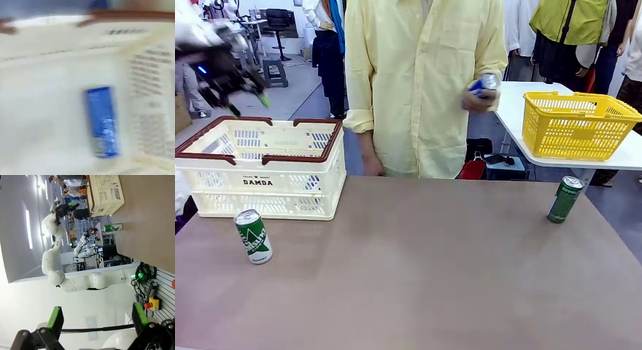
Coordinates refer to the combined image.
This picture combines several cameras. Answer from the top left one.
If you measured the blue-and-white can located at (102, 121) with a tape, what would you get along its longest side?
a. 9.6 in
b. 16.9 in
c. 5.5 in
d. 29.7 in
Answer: c. 5.5 in
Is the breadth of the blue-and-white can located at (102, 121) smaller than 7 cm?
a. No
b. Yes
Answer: b. Yes
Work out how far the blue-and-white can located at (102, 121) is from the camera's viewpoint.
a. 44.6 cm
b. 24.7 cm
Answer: a. 44.6 cm
